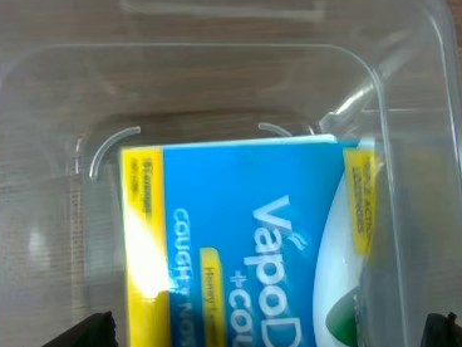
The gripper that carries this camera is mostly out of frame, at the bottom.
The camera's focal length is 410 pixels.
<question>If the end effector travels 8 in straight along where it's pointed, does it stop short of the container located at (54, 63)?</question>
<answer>No.</answer>
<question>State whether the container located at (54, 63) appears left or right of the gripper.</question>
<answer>Left.</answer>
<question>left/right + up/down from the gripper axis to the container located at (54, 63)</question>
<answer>Left: 3.9 in and up: 1.7 in.</answer>
